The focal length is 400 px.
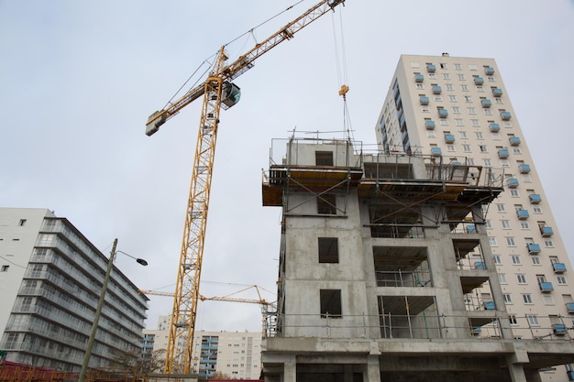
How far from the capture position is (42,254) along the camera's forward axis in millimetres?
63781

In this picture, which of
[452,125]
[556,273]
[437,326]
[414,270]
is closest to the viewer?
[437,326]

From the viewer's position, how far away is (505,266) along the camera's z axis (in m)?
48.9

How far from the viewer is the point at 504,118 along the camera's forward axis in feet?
197

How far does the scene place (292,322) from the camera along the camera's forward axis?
22.6 metres

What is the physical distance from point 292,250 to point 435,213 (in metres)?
10.7

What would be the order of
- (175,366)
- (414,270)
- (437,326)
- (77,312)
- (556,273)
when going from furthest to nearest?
(77,312) > (556,273) > (175,366) > (414,270) > (437,326)

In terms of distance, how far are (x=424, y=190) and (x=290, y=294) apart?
12040mm

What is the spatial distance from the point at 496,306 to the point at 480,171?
9652 mm

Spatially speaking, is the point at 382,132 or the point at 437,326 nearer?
the point at 437,326

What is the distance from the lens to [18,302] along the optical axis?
59.6 meters

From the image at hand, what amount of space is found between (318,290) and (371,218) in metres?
7.58

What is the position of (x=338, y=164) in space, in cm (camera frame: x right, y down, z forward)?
(367, -188, 2812)

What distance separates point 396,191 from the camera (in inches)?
1092

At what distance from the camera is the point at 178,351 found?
44719 mm

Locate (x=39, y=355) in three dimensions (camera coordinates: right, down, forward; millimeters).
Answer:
(-37778, 25232, 60656)

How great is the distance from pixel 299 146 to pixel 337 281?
1020cm

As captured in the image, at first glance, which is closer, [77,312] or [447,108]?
[447,108]

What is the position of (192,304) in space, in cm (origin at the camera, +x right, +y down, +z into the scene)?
(-999, 1196, 4175)

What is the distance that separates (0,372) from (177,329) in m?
16.0

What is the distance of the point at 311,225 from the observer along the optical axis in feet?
84.9

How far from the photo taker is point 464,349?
2086cm

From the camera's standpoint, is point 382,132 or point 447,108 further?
point 382,132
